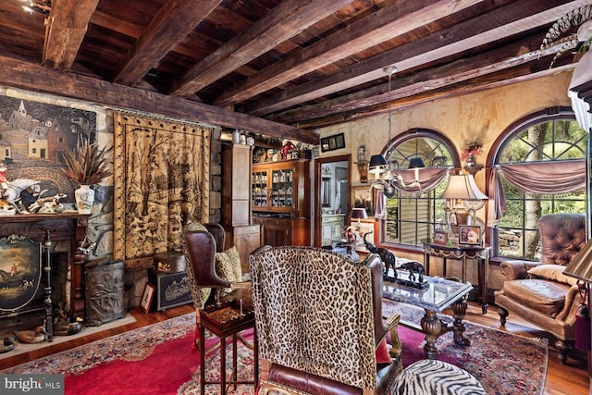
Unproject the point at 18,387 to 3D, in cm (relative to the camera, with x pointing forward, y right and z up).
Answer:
(211, -201, -137)

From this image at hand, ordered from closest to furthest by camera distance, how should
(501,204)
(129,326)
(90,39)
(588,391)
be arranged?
(588,391), (90,39), (129,326), (501,204)

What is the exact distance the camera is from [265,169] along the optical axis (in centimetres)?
688

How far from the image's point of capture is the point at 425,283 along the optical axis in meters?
2.71

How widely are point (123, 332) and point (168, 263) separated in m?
0.89

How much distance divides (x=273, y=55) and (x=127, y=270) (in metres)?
3.13

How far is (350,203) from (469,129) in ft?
7.49

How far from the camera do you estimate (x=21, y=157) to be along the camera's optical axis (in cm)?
299

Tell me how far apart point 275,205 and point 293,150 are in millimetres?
1357

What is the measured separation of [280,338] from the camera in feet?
5.26

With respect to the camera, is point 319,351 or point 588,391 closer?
point 319,351

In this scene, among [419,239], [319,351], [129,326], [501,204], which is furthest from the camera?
[419,239]

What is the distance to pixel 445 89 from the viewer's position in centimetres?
376

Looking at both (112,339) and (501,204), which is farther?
(501,204)

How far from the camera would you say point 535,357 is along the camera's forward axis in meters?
2.58

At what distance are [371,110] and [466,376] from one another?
386cm

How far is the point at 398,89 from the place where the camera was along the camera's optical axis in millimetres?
3592

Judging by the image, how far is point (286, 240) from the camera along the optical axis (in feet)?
20.4

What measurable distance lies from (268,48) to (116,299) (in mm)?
3176

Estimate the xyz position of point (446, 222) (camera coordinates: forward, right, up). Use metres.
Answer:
(4.36, 2.25, -0.37)

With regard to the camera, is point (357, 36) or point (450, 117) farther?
point (450, 117)

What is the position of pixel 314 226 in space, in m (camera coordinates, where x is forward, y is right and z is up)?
(6.06, 0.38, -0.60)

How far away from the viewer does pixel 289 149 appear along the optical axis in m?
6.25
